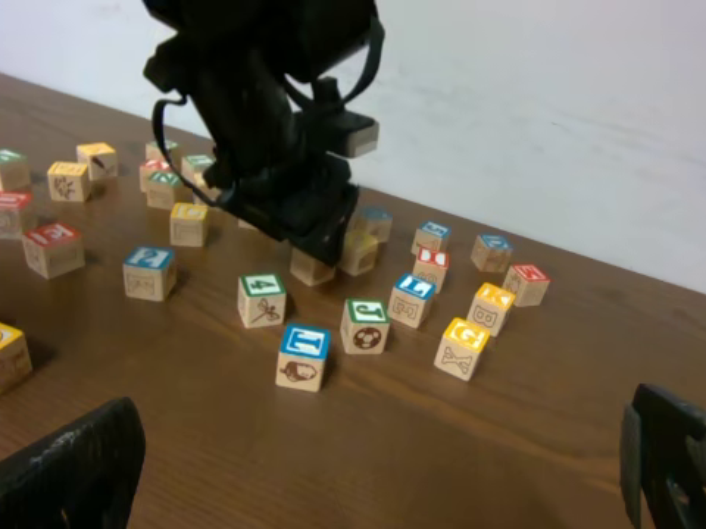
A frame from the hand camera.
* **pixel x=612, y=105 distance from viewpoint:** 20 inches.
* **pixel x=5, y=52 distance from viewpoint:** 31 inches.
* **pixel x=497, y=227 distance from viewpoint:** 24 inches.
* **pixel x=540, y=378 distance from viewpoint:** 15 inches.
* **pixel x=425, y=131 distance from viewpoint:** 24 inches.
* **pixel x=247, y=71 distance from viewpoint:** 11 inches.
